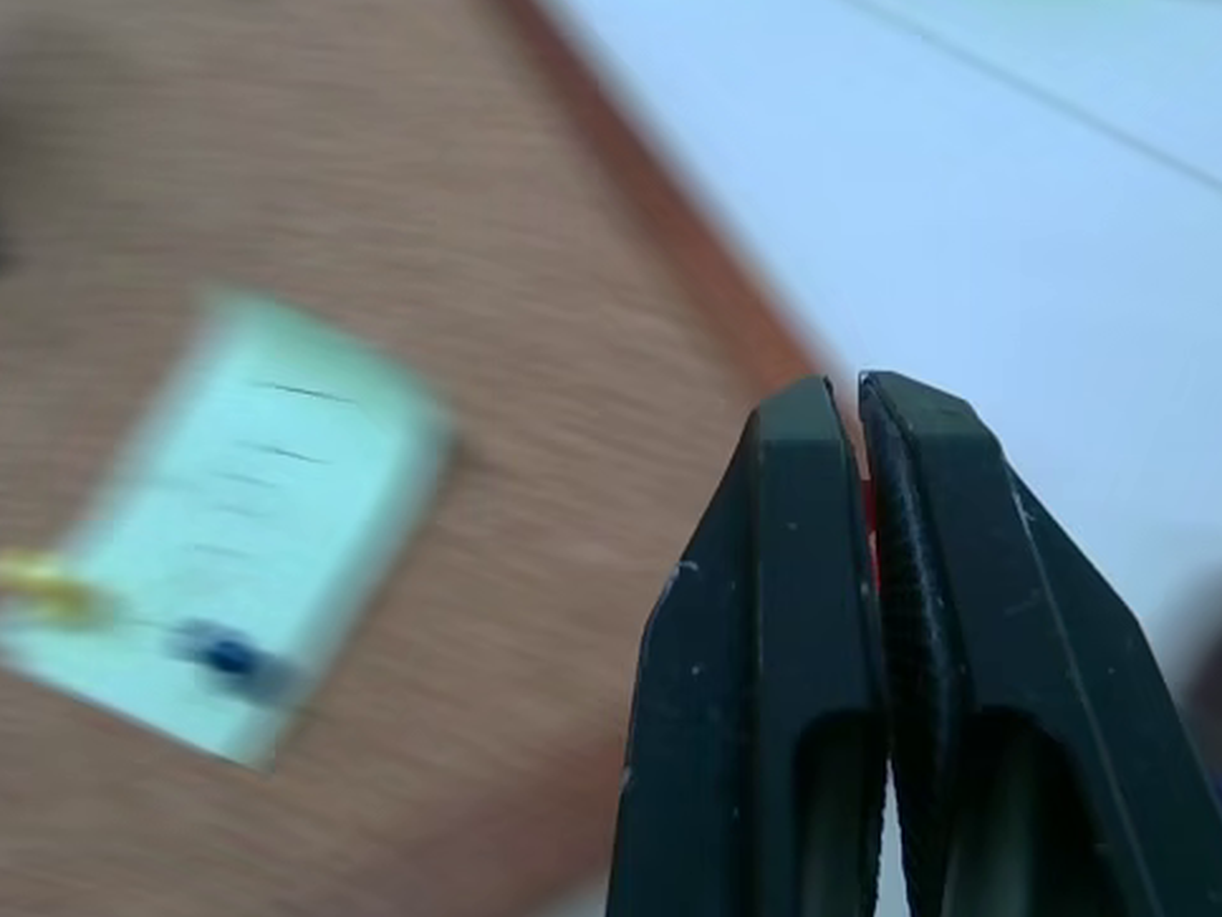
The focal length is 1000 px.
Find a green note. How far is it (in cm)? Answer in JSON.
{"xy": [258, 509], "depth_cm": 17.8}
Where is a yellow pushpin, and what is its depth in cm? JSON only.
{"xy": [39, 577], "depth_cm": 16.8}
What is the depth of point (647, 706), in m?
0.06
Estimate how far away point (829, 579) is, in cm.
6.7
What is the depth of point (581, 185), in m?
0.23
